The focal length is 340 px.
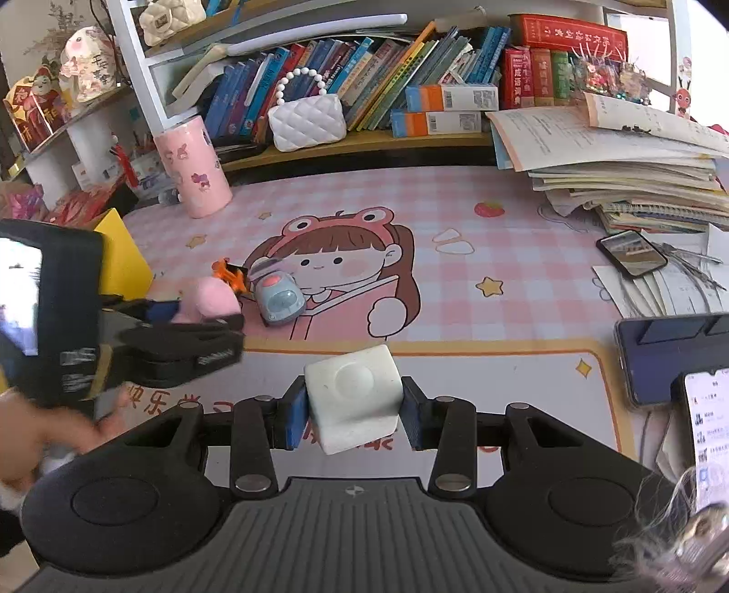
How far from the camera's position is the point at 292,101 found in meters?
0.494

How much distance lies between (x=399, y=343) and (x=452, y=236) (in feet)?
0.495

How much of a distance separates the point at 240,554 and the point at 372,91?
1.998 ft

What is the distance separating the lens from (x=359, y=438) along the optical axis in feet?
0.419

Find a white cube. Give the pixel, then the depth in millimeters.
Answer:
(353,399), 122 millimeters

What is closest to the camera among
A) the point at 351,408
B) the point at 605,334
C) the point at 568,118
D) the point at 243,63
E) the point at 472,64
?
the point at 351,408

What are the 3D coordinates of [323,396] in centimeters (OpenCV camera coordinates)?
(-1.0, 3.4, 12.2)

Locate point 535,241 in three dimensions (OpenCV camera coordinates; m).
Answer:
(0.193, -0.065, 0.317)

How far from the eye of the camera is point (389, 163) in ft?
1.761

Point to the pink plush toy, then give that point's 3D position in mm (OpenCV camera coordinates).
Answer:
[212, 294], at (-105, -6, 242)

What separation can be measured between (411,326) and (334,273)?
10.7 cm

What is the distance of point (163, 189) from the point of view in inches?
28.70

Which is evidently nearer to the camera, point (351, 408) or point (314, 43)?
point (351, 408)

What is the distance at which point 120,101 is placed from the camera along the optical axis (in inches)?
29.67

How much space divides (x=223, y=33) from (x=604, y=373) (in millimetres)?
785

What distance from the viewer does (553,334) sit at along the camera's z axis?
23.5cm

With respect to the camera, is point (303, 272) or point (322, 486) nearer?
point (322, 486)

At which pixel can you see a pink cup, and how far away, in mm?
(194, 169), 468 mm

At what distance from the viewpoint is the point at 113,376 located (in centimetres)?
13.7

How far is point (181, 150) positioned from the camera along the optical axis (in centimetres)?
44.1
